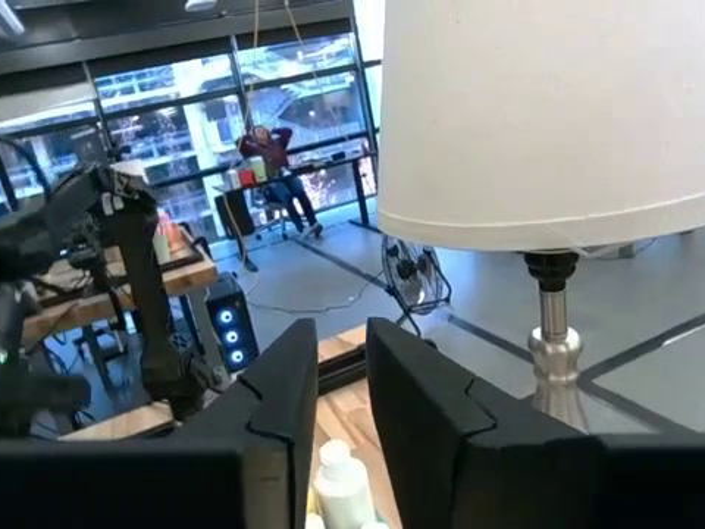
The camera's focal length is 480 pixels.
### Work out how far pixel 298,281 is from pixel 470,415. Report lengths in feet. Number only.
12.4

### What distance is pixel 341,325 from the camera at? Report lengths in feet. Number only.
9.8

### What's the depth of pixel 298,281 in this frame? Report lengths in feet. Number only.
12.6

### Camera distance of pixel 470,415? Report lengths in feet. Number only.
0.2

